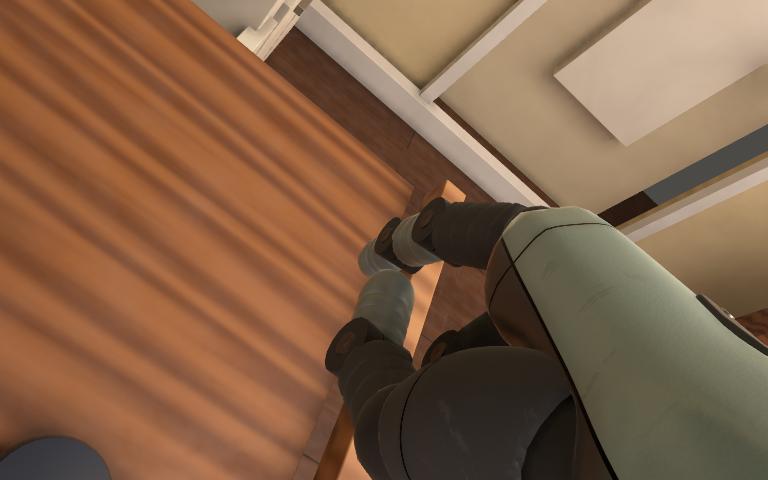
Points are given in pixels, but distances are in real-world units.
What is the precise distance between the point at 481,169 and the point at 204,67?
1867 millimetres

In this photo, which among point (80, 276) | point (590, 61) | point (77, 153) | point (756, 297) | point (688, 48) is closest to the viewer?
point (80, 276)

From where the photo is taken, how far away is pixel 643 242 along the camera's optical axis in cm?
251.5

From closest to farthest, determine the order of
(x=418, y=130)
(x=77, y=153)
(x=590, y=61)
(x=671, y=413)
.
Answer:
(x=671, y=413)
(x=77, y=153)
(x=590, y=61)
(x=418, y=130)

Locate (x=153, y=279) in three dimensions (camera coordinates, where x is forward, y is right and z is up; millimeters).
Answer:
(486, -179, -31)

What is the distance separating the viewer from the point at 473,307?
2.136 meters

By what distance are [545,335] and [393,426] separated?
0.111 feet

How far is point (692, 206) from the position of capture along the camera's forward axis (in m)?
2.249

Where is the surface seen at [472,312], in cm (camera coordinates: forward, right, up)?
(212.2, 30.0, -24.6)

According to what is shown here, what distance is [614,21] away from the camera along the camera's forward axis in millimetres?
2074

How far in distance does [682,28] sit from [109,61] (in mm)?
1920

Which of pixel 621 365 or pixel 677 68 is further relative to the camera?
pixel 677 68

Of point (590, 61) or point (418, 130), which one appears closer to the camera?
point (590, 61)

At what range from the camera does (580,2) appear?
2.078 meters

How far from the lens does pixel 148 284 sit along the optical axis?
48.1 cm

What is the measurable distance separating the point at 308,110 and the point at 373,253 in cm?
48.3

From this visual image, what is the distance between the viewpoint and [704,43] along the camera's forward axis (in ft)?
6.503

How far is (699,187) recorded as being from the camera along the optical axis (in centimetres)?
233.6

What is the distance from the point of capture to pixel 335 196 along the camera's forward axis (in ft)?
2.095

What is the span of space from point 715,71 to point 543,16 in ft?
1.920

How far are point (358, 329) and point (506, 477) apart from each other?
0.243 ft

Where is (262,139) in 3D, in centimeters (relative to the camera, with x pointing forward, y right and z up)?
(61.2, -11.9, 9.8)

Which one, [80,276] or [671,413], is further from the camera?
[80,276]
